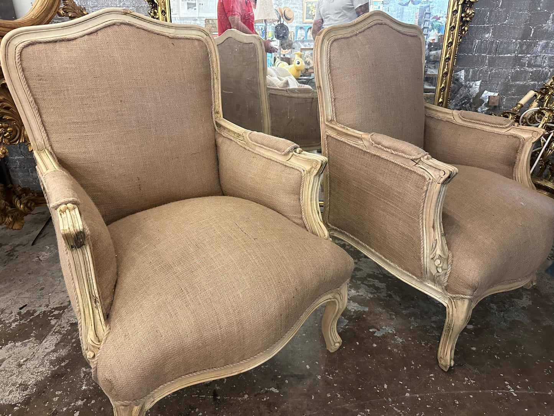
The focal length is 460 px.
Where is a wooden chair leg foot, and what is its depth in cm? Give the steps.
Location: (453, 329)
Endpoints: (441, 367), (462, 299)
Apparent size = √((462 - 441)² + (367 - 299)²) = 71 px
True size ≈ 20.1 cm
Distance = focal length × true size / apparent size = 460 × 20.1 / 71 = 130.2 cm
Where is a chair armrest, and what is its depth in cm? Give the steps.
Location: (78, 250)
Endpoints: (45, 149), (93, 361)
Apparent size = √((93 - 45)² + (361 - 149)²) = 217 px
True size ≈ 44.6 cm
Distance = focal length × true size / apparent size = 460 × 44.6 / 217 = 94.5 cm
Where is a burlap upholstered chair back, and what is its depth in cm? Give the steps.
Location: (125, 113)
Endpoints: (34, 39), (220, 190)
Apparent size = √((220 - 34)² + (190 - 39)²) = 240 px
True size ≈ 67.8 cm
Distance = focal length × true size / apparent size = 460 × 67.8 / 240 = 129.9 cm
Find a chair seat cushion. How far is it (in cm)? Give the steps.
Location: (206, 289)
Endpoints: (100, 347), (328, 240)
Apparent size = √((328 - 100)² + (347 - 240)²) = 252 px
True size ≈ 56.8 cm
Distance = focal length × true size / apparent size = 460 × 56.8 / 252 = 103.7 cm
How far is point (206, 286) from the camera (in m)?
1.012
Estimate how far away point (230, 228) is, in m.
1.170
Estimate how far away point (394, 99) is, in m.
1.565
